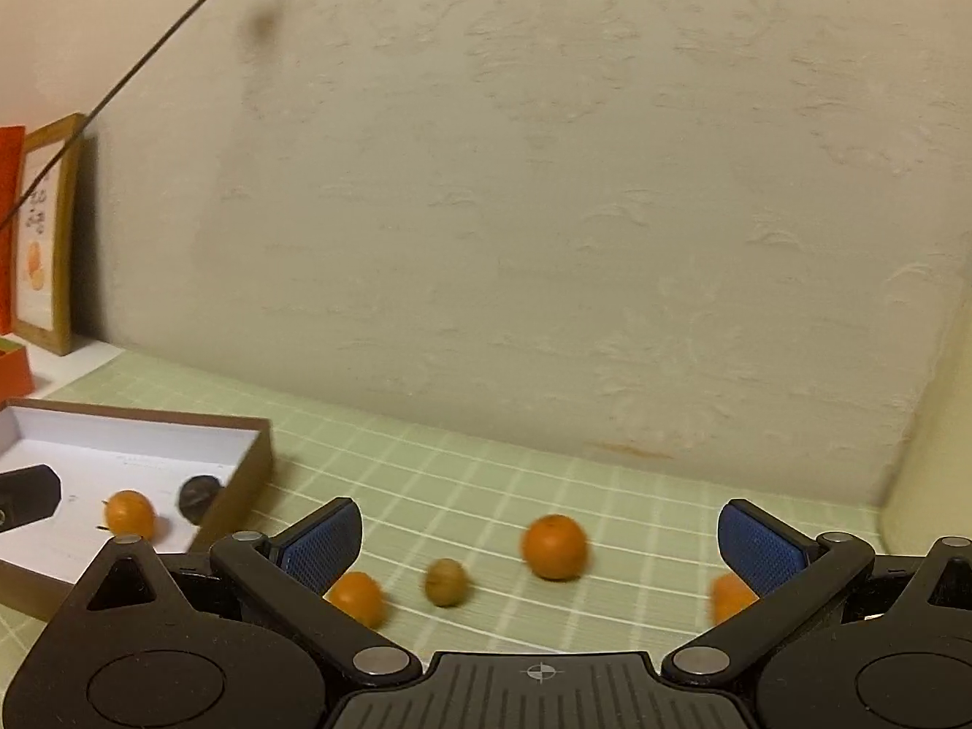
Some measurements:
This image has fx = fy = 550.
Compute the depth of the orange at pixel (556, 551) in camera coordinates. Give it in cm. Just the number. 32.2
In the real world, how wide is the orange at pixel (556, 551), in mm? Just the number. 41
